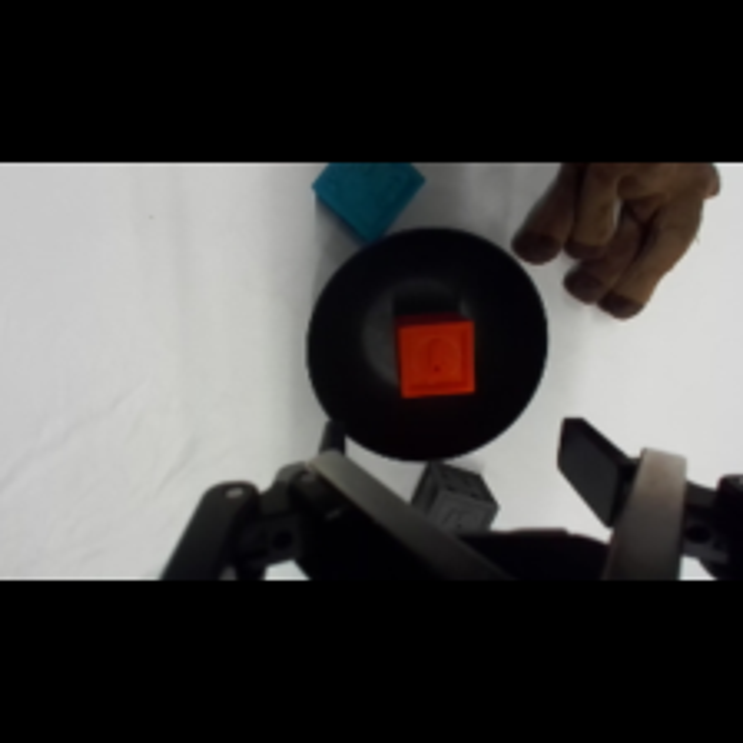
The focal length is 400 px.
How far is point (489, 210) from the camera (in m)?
0.329
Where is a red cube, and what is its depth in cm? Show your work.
Position in the image: (436, 359)
Edges: (434, 318), (438, 394)
Size in pixels = sqrt((438 - 434)^2 + (394 - 318)^2) = 76 px
Real size: about 5.9 cm
Distance from the camera = focal length * real size / size in pixels = 400 * 5.9 / 76 = 31.1 cm
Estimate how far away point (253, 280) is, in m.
0.332
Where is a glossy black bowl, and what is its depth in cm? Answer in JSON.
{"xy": [339, 369], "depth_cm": 33.2}
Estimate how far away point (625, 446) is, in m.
0.390
